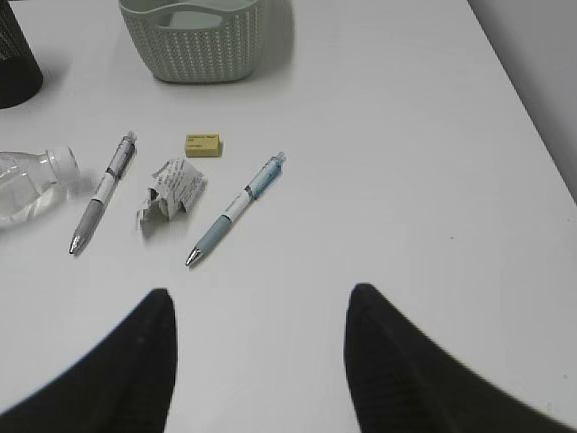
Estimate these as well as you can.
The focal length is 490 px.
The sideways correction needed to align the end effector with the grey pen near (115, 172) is 129 mm to the left.
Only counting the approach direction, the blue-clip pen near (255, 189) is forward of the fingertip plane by 307 mm.
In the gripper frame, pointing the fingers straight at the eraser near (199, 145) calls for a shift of 53 mm to the left and 54 mm down.
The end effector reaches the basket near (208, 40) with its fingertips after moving 44 mm to the left, 35 mm up and 414 mm forward.
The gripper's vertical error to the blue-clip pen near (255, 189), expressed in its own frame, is 81 mm down.
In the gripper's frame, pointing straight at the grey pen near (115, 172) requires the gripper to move down.
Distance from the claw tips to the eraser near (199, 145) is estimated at 366 mm.
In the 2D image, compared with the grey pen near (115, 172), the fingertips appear lower.
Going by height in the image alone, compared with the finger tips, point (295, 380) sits lower.
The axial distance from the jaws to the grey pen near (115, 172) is 336 mm.
